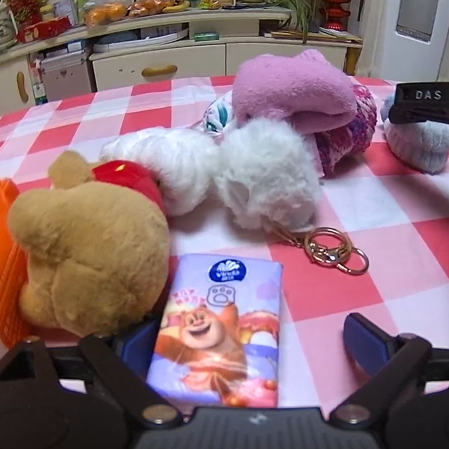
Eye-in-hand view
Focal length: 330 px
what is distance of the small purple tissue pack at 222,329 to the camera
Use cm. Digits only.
12.8
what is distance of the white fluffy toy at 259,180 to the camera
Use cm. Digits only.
17.5
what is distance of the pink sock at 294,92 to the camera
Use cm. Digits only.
19.9
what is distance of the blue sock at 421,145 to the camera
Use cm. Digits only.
25.2
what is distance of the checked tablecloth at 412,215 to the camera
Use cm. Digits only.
22.1
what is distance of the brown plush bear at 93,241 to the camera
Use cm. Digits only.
10.7
